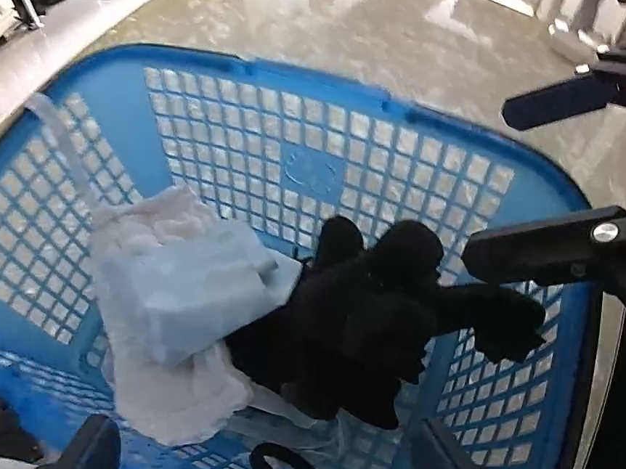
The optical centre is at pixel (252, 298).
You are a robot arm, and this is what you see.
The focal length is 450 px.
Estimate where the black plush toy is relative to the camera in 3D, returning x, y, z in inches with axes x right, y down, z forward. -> (1.5, 0.2, 6.5)
